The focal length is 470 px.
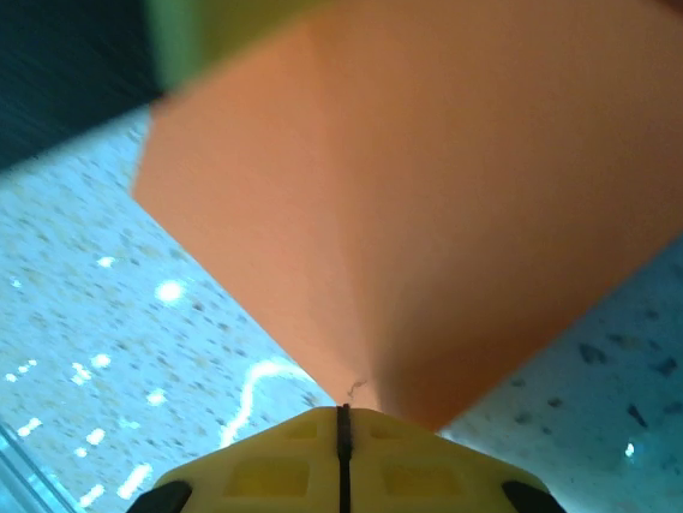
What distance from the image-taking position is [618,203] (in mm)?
66

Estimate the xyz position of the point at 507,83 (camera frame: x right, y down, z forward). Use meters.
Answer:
(0.024, -0.025, 0.069)

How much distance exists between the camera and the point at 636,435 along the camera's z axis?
76 mm

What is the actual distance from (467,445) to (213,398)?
7.6cm

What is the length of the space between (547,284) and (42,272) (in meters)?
0.170

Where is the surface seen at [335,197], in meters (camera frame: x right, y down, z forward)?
(-0.001, -0.011, 0.091)

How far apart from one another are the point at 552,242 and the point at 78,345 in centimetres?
16.9

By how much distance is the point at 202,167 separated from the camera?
0.354 feet

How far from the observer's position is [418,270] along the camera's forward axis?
0.087 meters

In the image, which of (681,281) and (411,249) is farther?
(411,249)

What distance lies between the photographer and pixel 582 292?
2.85 inches

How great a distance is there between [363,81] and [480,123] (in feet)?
0.071

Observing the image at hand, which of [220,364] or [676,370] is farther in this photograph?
[220,364]

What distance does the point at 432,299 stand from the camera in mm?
87

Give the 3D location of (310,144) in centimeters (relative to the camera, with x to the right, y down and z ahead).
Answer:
(-0.6, -2.1, 9.0)

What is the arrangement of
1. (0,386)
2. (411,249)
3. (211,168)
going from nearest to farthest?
(411,249) → (211,168) → (0,386)

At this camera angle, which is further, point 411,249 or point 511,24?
point 411,249

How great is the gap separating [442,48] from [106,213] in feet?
0.350

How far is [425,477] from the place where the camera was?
6.9 centimetres

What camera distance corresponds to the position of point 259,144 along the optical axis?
3.81 inches

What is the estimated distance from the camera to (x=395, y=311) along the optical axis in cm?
9.2

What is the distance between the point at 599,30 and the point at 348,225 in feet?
0.165

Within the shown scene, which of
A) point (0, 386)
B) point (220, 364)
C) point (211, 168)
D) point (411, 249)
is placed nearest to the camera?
point (411, 249)
